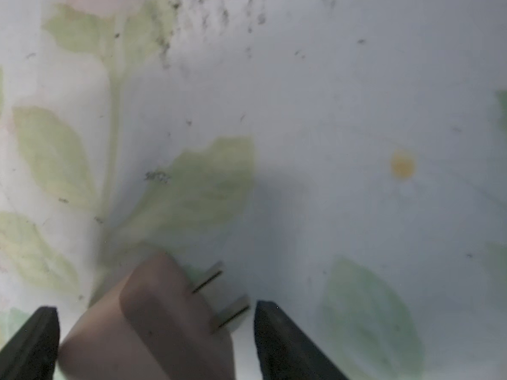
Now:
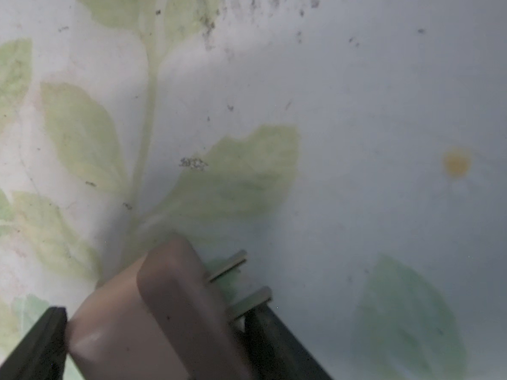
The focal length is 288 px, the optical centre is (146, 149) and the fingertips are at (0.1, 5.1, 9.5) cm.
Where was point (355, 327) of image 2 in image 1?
[317, 326]
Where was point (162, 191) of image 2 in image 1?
[130, 204]
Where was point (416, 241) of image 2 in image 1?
[369, 242]
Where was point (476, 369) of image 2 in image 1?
[432, 363]
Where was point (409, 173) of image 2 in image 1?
[358, 177]
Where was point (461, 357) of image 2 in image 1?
[418, 352]
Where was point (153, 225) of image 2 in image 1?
[124, 237]
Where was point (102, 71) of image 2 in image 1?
[68, 94]
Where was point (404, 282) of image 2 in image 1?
[360, 281]
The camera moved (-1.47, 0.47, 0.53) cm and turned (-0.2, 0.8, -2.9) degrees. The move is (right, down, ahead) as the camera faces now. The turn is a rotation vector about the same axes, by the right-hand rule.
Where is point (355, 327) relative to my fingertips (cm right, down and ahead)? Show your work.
Match in image 1: (317, 326)
Lens distortion: small
Without the rotation = (317, 326) rotated by (0.2, -0.8, 2.9) degrees = (302, 331)
Shift in x = 302 − 355 = -53 px
Pixels from centre = 302 − 146 = 156 px
Depth = (focal length × move right − pixels from centre × move ahead) ÷ shift = (288 × (-1.47) − 156 × 0.53) ÷ (-53) = (-423.36 − 82.68) ÷ (-53) = -506.04 ÷ (-53) = 9.5 cm
Right of the camera ≈ 6.9 cm
Down from the camera ≈ 5.5 cm
From the fingertips = (right, down, depth) − fingertips = (6.9, 5.5, 9.5) − (0.1, 5.1, 9.5) = (6.8, 0.4, 0.0) cm
Between the fingers? no
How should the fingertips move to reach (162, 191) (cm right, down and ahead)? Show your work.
Match in image 1: (130, 204)
Lens distortion: small
Without the rotation = (130, 204) rotated by (0.2, -0.8, 2.9) degrees = (123, 202)
Shift in x = 123 − 162 = -39 px
Pixels from centre = 123 − 146 = -23 px
Depth = (focal length × move right − pixels from centre × move ahead) ÷ shift = (288 × (-1.47) − (-23) × 0.53) ÷ (-39) = (-423.36 − (-12.19)) ÷ (-39) = -411.17 ÷ (-39) = 10.5 cm
Right of the camera = (x − centre x) × depth ÷ focal length = (162 − 146) × 10.5 ÷ 288 = 0.6 cm
Down from the camera = (y − centre y) × depth ÷ focal length = (191 − 149) × 10.5 ÷ 288 = 1.5 cm
From the fingertips = (right, down, depth) − fingertips = (0.6, 1.5, 10.5) − (0.1, 5.1, 9.5) = (0.5, -3.6, 1.0) cm
Between the fingers? no
